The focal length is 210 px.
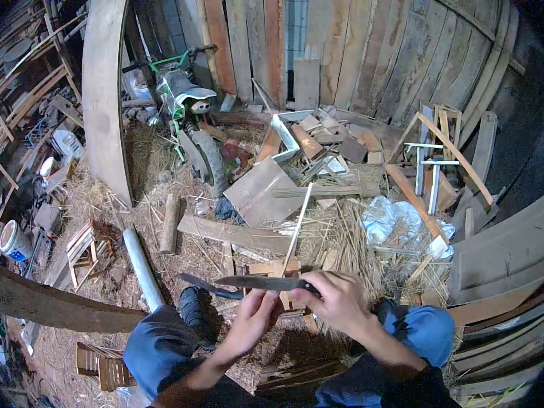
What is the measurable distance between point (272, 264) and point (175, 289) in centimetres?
46.9

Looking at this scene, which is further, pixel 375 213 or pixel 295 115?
pixel 295 115

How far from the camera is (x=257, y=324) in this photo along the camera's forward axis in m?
0.26

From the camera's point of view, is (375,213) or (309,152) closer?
(375,213)

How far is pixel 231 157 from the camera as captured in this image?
118.1 centimetres

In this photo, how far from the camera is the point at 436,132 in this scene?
799 mm

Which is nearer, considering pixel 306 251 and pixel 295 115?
pixel 306 251

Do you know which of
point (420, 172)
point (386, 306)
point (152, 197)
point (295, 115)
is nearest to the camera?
point (386, 306)

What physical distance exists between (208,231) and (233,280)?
0.73 m

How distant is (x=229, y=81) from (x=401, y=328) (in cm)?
159.5

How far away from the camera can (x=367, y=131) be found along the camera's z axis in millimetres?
1272

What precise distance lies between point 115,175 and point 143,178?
0.20 meters

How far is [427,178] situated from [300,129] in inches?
33.56

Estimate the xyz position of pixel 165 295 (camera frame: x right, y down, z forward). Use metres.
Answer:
(-0.464, 0.399, 0.766)

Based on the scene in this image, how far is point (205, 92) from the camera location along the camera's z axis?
2.324 feet

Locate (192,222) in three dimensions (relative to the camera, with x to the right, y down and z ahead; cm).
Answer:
(-39.8, 9.1, 99.7)

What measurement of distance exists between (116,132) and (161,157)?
395 millimetres

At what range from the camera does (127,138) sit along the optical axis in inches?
48.28

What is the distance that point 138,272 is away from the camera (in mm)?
760

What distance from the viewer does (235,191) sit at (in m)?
1.00

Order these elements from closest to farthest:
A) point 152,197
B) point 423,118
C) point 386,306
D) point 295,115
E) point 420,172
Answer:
point 386,306 → point 423,118 → point 420,172 → point 152,197 → point 295,115

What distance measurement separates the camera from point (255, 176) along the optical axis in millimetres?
988

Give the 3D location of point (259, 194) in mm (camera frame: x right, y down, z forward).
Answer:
(-57, -46, 978)
